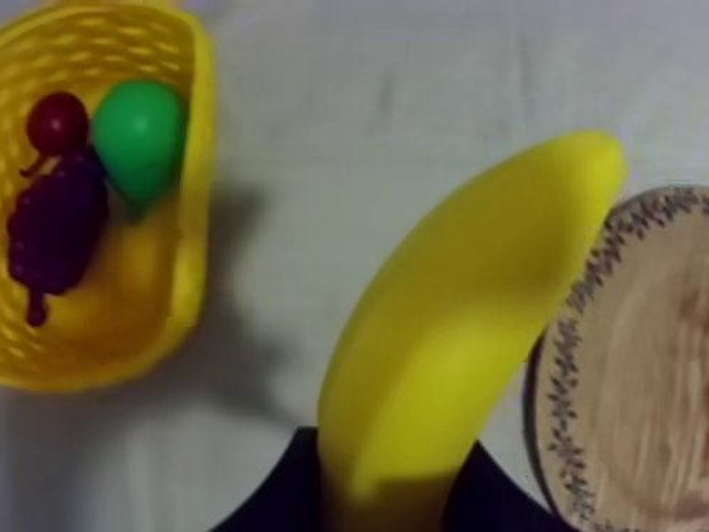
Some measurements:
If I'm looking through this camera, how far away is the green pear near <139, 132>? 31.5 cm
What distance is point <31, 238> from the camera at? 30.6 cm
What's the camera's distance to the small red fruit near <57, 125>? 31.5 cm
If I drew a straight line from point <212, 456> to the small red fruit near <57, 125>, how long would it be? 26.0 cm
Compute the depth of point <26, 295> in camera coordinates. 32.2 cm
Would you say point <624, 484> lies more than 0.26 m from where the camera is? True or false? true
